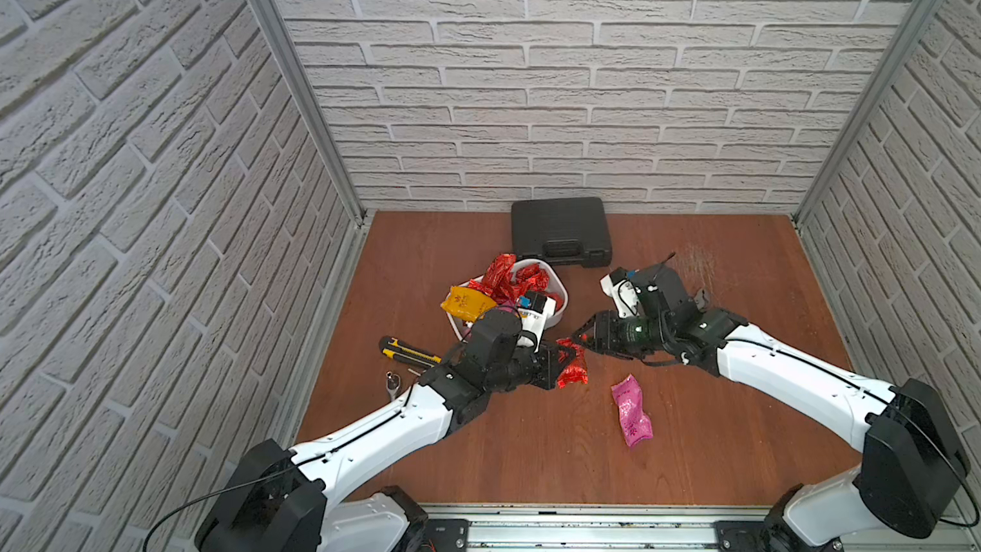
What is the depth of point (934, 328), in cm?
83.4
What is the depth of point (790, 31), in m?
0.900
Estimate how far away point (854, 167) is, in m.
1.071
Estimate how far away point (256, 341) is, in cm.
85.7
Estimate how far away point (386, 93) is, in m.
1.010
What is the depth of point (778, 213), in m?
1.259
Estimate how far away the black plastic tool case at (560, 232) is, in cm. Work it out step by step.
True size ≈ 24.0 cm
Opposite edges: (512, 232), (608, 232)
Apparent size = 608 - 512 = 96 px
Focal length ≈ 470 px
Depth = focal length * true size / apparent size = 470 * 24.0 / 96 = 117.5 cm
